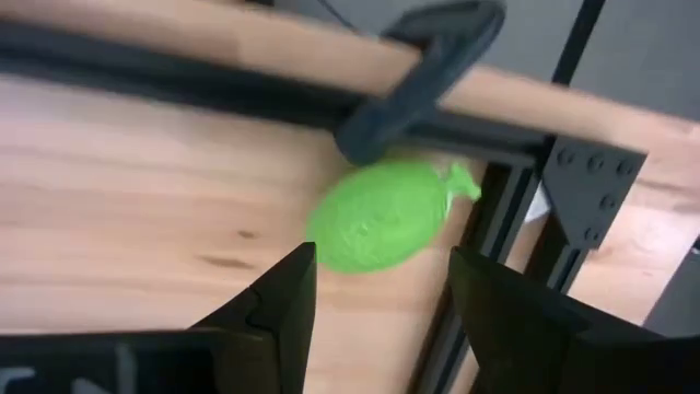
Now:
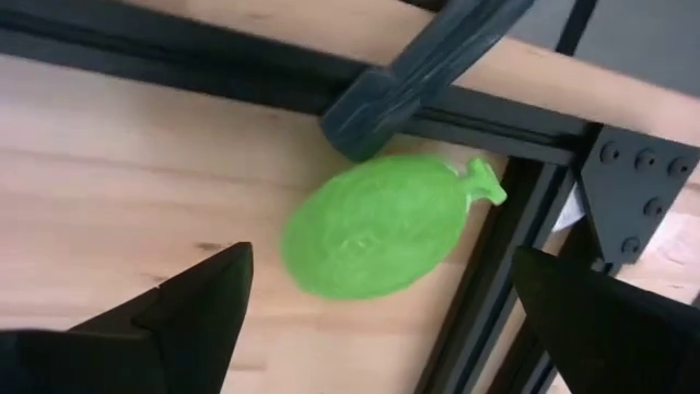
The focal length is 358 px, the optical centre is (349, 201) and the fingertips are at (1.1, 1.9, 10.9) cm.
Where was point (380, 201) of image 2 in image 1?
[379, 197]
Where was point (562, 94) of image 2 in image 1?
[533, 113]
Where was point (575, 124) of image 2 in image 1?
[537, 135]
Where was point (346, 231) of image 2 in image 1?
[354, 219]
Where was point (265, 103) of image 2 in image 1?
[291, 121]
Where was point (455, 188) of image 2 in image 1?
[438, 187]
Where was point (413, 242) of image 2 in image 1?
[405, 227]
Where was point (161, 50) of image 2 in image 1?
[213, 86]
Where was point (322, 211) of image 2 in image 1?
[336, 206]
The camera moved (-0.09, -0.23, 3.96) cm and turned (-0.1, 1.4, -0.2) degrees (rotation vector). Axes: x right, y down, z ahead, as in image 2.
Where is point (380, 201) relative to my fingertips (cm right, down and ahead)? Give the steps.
Match in image 1: (379, 197)
Lens distortion: small
Without the rotation = (379, 197) rotated by (0.1, -1.4, 0.2) degrees = (370, 196)
Shift in x = 370 - 380 = -10 px
Pixels from centre = 370 - 349 = 21 px
Depth = (focal length * move right - pixels from centre * move ahead) / shift = (358 * (-0.09) - 21 * 3.96) / (-10) = (-32.22 - 83.16) / (-10) = -115.38 / (-10) = 11.5 cm
Right of the camera = (x - centre x) * depth / focal length = (380 - 349) * 11.5 / 358 = 1.0 cm
Down from the camera = (y - centre y) * depth / focal length = (201 - 201) * 11.5 / 358 = 0.0 cm
Offset = (right, down, depth) - fingertips = (1.0, 0.0, 11.5) - (1.1, 1.9, 10.9) = (-0.1, -1.9, 0.6) cm
If I closed now, would that point be between the fingertips? maybe
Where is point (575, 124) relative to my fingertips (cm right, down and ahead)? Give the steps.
Match in image 1: (537, 135)
Lens distortion: small
Without the rotation = (537, 135) rotated by (0.1, -1.4, 0.2) degrees = (526, 136)
Shift in x = 526 - 575 = -49 px
Pixels from centre = 526 - 349 = 177 px
Depth = (focal length * move right - pixels from centre * move ahead) / shift = (358 * (-0.09) - 177 * 3.96) / (-49) = (-32.22 - 700.92) / (-49) = -733.14 / (-49) = 15.0 cm
Right of the camera: about 9.6 cm
Down from the camera: about -3.3 cm
Offset = (right, down, depth) - fingertips = (9.6, -3.3, 15.0) - (1.1, 1.9, 10.9) = (8.5, -5.2, 4.1) cm
If I closed now, would that point be between the fingertips? no
